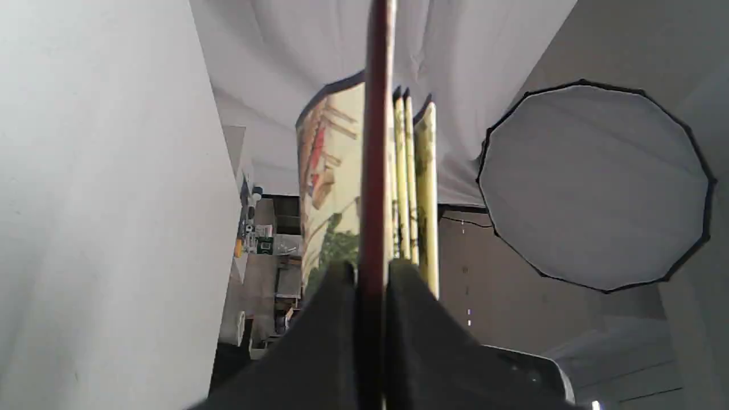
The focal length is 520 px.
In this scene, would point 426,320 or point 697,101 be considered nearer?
point 426,320

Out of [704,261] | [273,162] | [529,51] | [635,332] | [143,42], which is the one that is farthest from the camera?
[635,332]

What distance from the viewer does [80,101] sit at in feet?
0.878

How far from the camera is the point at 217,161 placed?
0.689 meters

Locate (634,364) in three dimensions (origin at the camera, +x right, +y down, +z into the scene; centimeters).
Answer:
(216.3, 140.1, 426.1)

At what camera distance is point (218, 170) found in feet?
2.311

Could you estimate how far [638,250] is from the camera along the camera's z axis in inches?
114.96

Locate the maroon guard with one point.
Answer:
(376, 142)

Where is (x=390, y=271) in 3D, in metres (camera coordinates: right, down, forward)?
(0.005, 0.017, 0.110)

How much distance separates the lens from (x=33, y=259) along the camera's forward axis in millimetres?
236

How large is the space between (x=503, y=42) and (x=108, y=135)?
167.2 centimetres

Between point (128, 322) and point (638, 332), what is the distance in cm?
441.0

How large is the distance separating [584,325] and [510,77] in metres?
2.800

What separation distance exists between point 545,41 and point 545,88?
118.3 centimetres

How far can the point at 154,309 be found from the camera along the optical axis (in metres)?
0.440

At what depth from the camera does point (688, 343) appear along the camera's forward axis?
11.570 ft

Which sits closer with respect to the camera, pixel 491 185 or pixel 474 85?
pixel 474 85

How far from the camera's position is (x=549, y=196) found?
2953mm

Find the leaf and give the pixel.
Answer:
(338, 247)
